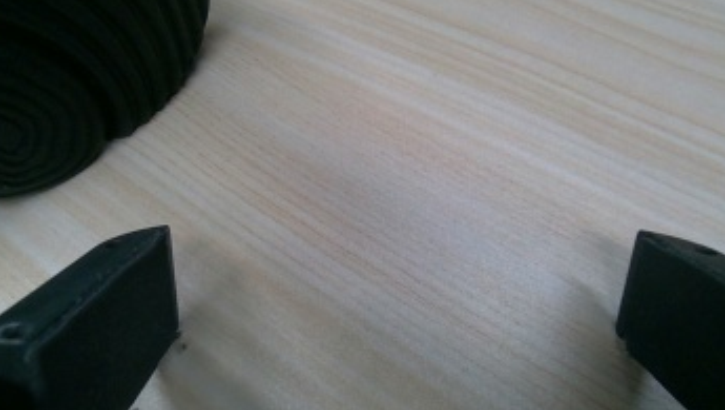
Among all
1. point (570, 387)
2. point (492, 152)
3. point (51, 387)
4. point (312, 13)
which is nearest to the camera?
point (51, 387)

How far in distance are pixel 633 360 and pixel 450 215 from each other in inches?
1.92

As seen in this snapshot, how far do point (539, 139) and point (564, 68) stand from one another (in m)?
0.027

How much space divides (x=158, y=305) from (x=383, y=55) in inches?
3.66

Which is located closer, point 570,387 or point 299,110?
point 570,387

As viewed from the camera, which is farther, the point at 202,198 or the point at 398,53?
the point at 398,53

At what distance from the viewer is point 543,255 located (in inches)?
4.20

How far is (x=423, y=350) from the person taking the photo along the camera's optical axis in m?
0.097

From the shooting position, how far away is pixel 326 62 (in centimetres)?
13.2

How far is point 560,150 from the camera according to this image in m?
0.119

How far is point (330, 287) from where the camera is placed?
102 millimetres

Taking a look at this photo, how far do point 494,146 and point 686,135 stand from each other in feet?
0.168

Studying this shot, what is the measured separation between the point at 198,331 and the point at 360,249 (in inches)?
1.57

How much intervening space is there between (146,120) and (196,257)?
0.139ft

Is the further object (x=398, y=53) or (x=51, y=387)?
(x=398, y=53)

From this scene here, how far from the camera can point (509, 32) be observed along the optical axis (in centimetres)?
13.8

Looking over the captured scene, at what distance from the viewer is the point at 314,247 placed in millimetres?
106

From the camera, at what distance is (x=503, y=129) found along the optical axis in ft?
0.402

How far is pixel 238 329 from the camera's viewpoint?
0.098m

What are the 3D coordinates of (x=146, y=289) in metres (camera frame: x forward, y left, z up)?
(0.071, 0.034, -0.013)

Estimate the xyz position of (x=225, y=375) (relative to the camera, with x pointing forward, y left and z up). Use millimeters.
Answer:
(93, 28, -35)

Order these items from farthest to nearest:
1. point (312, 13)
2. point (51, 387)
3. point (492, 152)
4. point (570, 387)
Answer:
point (312, 13), point (492, 152), point (570, 387), point (51, 387)

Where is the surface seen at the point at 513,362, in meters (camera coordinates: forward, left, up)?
(0.096, -0.032, -0.033)
